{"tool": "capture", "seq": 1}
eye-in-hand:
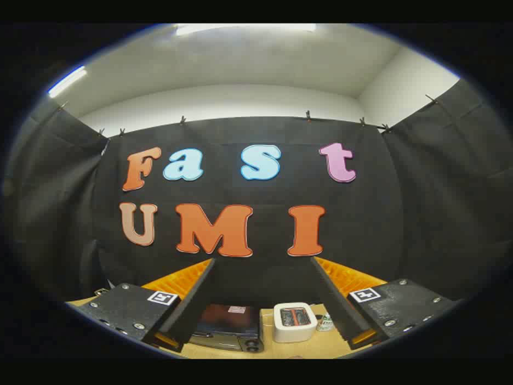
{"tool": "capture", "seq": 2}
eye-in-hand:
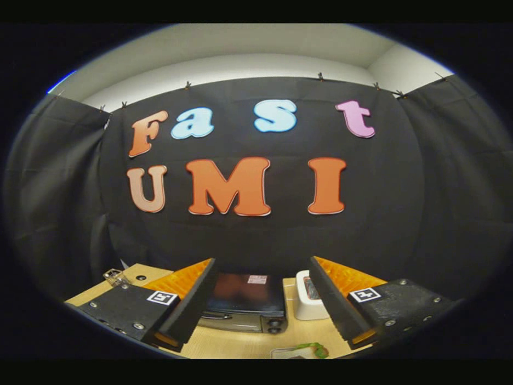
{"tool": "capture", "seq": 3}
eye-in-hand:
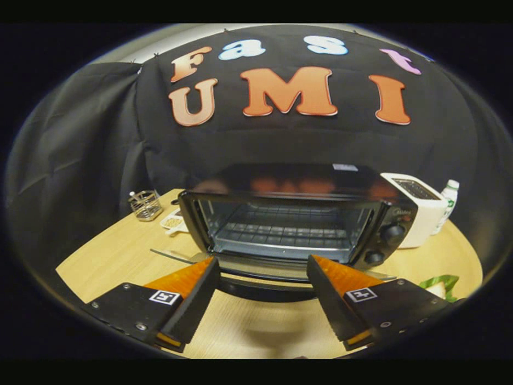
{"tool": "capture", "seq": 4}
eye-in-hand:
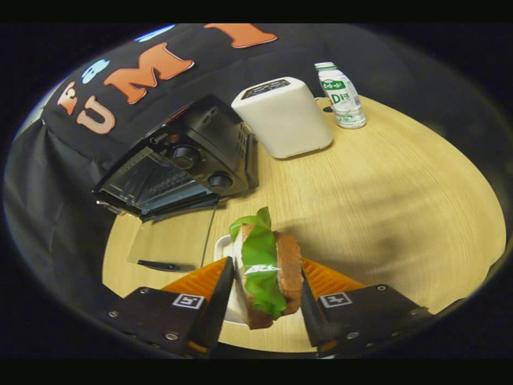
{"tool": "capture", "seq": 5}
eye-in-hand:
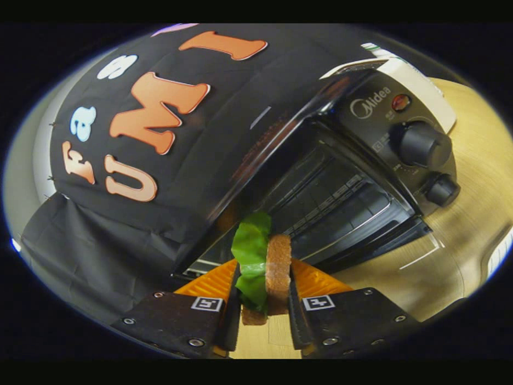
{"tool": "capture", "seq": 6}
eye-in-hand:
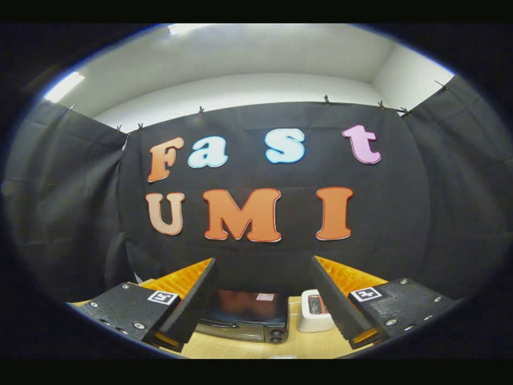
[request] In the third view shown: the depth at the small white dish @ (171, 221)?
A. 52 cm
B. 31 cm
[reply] A. 52 cm
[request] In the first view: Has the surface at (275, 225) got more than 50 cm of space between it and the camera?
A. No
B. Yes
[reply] B. Yes
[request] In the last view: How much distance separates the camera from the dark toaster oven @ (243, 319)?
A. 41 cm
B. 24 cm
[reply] A. 41 cm
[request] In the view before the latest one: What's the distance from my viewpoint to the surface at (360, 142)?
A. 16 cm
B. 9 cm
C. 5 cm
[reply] B. 9 cm
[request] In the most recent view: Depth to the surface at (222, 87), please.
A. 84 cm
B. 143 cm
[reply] B. 143 cm
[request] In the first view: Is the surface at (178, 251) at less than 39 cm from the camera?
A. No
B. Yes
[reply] A. No
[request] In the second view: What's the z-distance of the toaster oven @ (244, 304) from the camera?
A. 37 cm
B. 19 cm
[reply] A. 37 cm
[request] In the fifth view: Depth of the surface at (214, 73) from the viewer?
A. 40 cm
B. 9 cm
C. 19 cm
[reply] A. 40 cm
